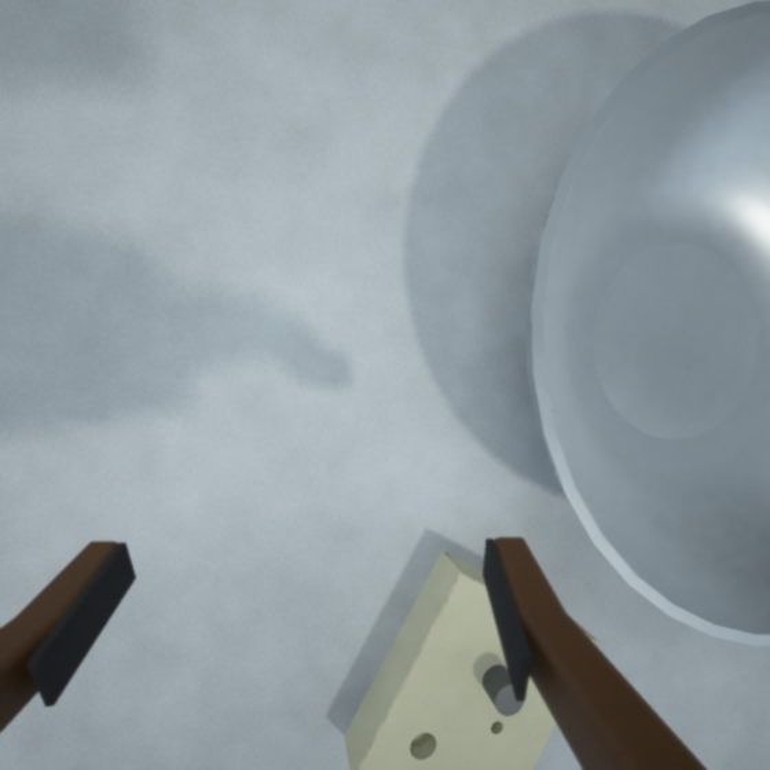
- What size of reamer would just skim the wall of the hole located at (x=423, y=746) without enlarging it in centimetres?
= 0.8
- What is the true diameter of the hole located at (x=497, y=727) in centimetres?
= 0.4
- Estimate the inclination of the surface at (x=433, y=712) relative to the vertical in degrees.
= 90
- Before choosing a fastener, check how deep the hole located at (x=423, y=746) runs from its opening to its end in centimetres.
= 0.5
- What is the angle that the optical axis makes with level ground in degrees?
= 77
